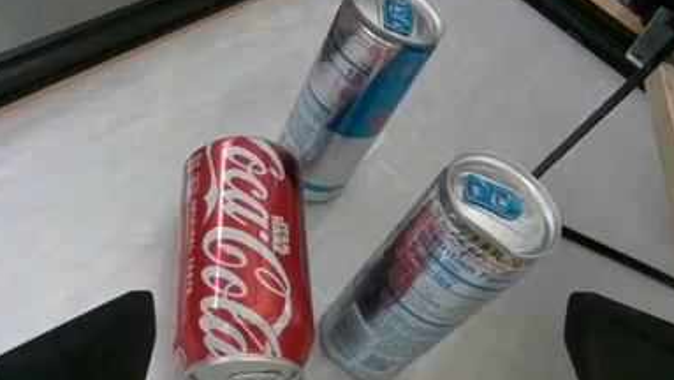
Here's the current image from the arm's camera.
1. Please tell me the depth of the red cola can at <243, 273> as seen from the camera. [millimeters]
243mm
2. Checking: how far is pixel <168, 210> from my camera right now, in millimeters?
324mm
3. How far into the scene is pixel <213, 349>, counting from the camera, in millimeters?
228mm
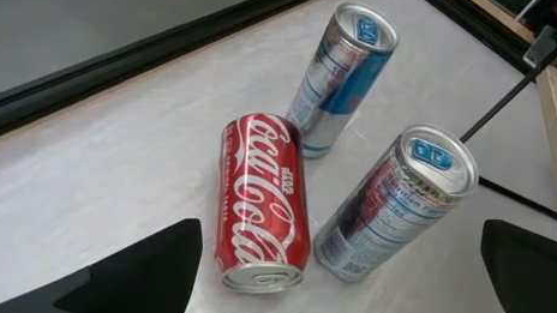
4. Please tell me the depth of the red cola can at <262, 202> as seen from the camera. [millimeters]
249mm
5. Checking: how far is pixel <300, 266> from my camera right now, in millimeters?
244mm
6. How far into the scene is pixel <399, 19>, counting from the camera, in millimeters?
575mm
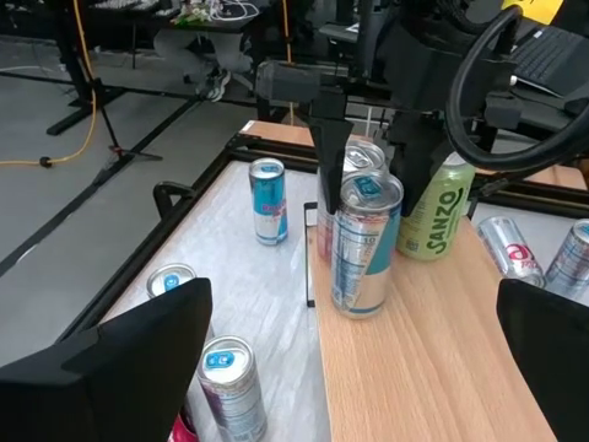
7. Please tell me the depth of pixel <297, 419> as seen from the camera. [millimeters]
447mm
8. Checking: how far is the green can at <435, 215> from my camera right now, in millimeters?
372mm
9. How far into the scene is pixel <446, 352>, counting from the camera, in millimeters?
339mm
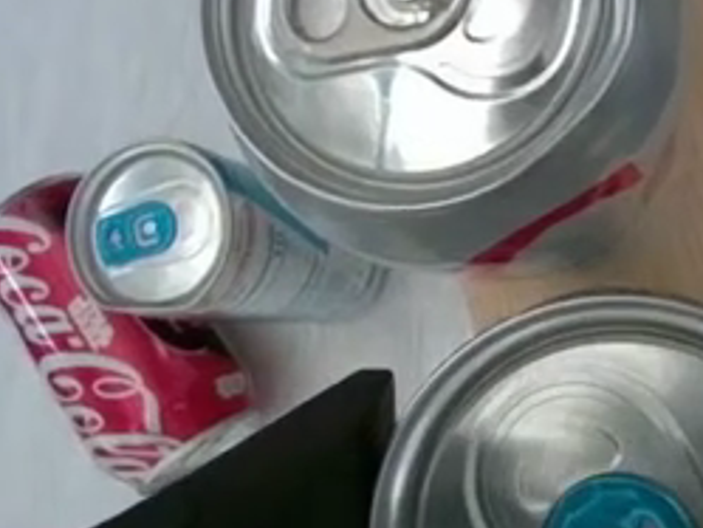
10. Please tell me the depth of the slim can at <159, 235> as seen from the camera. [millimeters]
274mm
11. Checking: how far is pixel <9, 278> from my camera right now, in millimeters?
372mm
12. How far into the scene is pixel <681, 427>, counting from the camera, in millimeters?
87mm
